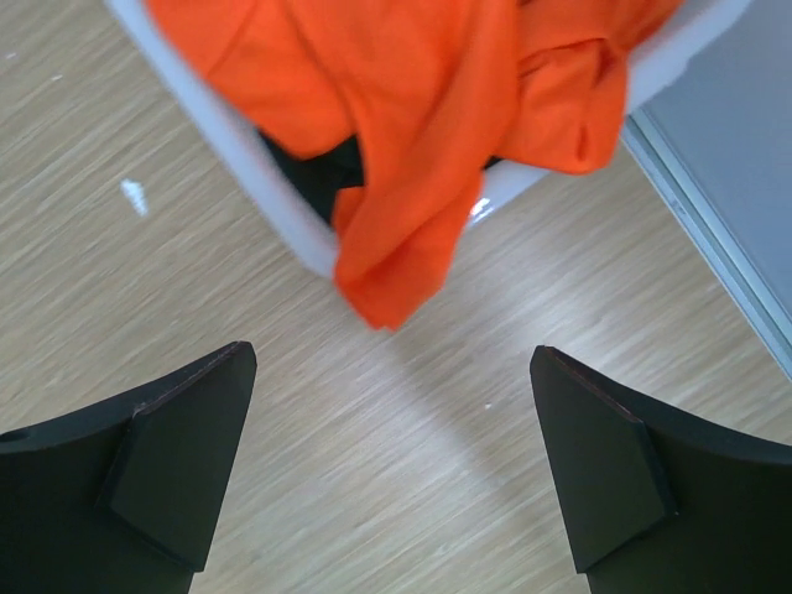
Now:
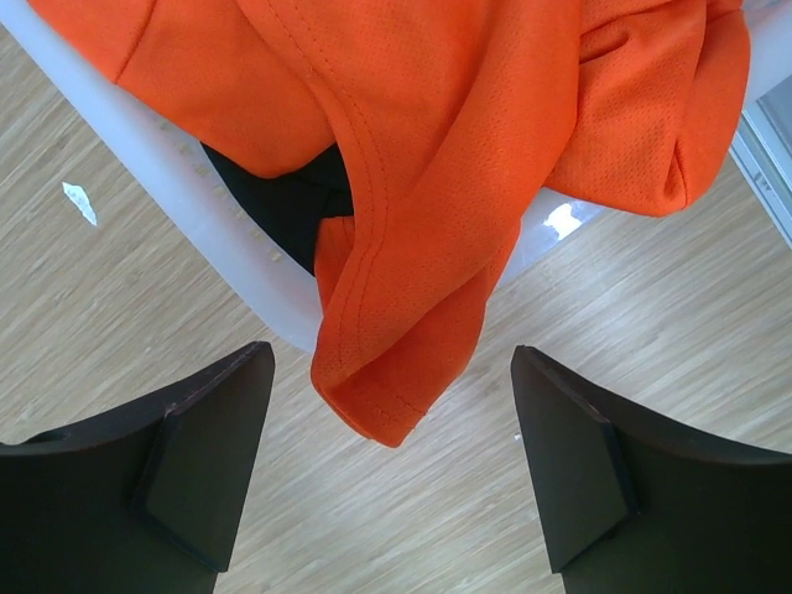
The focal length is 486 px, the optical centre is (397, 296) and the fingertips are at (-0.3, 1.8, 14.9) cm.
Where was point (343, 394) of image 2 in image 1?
[356, 288]
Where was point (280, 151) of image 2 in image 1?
[315, 138]
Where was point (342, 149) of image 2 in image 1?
[361, 130]
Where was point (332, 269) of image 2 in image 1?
[349, 221]
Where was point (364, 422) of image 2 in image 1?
[371, 308]
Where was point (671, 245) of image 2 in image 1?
[604, 245]
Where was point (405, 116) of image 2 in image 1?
[404, 109]
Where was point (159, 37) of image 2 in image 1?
[241, 52]
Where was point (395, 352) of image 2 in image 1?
[393, 259]
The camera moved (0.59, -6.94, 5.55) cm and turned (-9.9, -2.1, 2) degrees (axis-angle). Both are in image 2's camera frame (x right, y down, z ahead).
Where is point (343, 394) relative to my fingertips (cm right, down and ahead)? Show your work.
Match in image 1: (356, 288)
Lens distortion: small
With the camera's turn undone = (356, 288) rotated by (9.9, 2.1, -2) degrees = (372, 204)
Parallax in y = 204 - 394 = -190 px
Pixels from centre = 204 - 296 = -92 px
Depth = (focal length * move down - pixels from centre * move ahead) / parallax = (486 * (-6.94) - (-92) * 5.55) / (-190) = (-3372.84 - (-510.6)) / (-190) = -2862.24 / (-190) = 15.1 cm
Right of the camera = (x - centre x) * depth / focal length = (343 - 397) * 15.1 / 486 = -1.7 cm
Down from the camera = (y - centre y) * depth / focal length = (394 - 296) * 15.1 / 486 = 3.0 cm
From the fingertips = (right, down, depth) - fingertips = (-1.7, 3.0, 15.1) - (-0.3, 1.8, 14.9) = (-1.4, 1.2, 0.2) cm
Between the fingers? yes
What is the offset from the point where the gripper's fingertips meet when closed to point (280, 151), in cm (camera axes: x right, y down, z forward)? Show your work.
Match in image 1: (315, 138)
Lens distortion: small
With the camera's turn undone = (315, 138) rotated by (9.9, 2.1, -2) degrees = (320, 43)
Parallax in y = 43 - 151 = -108 px
Pixels from centre = 43 - 296 = -253 px
Depth = (focal length * move down - pixels from centre * move ahead) / parallax = (486 * (-6.94) - (-253) * 5.55) / (-108) = (-3372.84 - (-1404.15)) / (-108) = -1968.69 / (-108) = 18.2 cm
Right of the camera = (x - centre x) * depth / focal length = (280 - 397) * 18.2 / 486 = -4.4 cm
Down from the camera = (y - centre y) * depth / focal length = (151 - 296) * 18.2 / 486 = -5.4 cm
From the fingertips = (right, down, depth) - fingertips = (-4.4, -5.4, 18.2) - (-0.3, 1.8, 14.9) = (-4.1, -7.2, 3.3) cm
Between the fingers? no
